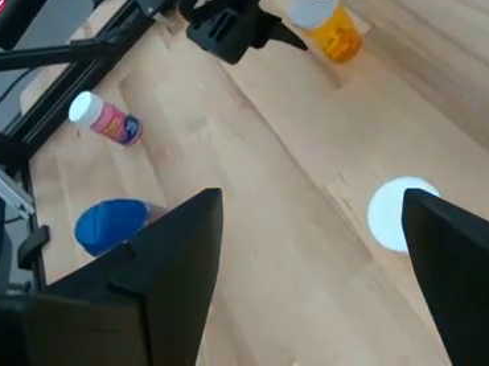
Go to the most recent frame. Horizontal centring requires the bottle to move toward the left.
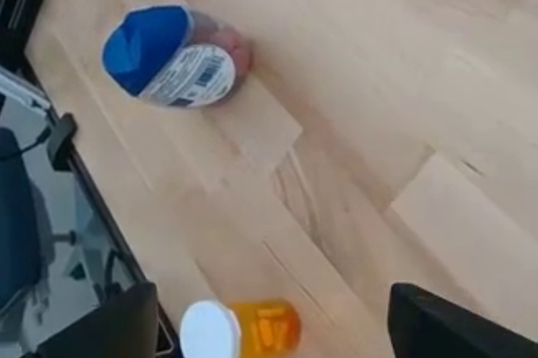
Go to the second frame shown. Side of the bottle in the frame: left.
